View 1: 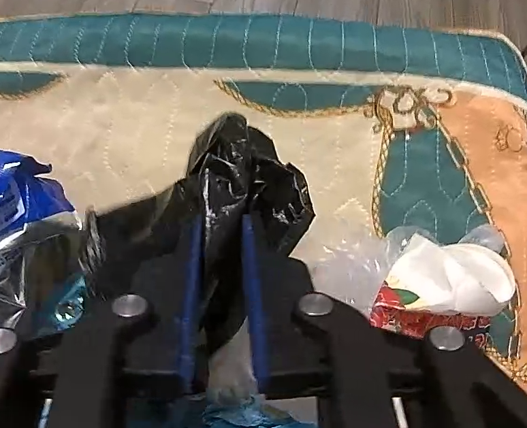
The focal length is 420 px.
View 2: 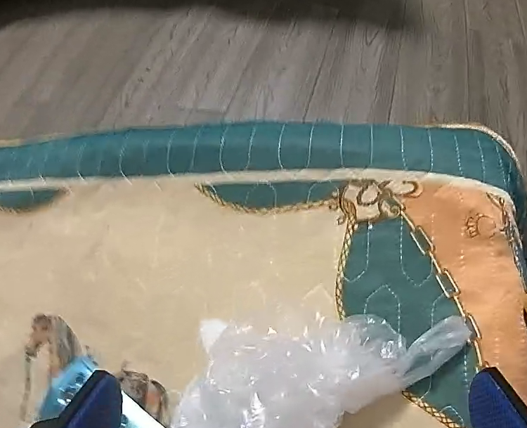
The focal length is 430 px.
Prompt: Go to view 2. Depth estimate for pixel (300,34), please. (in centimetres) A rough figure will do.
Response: 72 cm

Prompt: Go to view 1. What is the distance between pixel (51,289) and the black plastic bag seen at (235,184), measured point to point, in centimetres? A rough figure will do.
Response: 14 cm

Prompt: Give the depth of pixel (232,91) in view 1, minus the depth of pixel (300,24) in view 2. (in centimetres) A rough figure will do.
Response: -50 cm

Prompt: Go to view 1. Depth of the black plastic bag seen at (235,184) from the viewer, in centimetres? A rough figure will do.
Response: 12 cm

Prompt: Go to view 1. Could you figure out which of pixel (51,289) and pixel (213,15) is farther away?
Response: pixel (213,15)

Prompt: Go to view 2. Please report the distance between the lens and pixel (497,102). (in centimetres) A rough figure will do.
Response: 59 cm

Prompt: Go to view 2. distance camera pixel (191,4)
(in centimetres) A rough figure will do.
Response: 81 cm

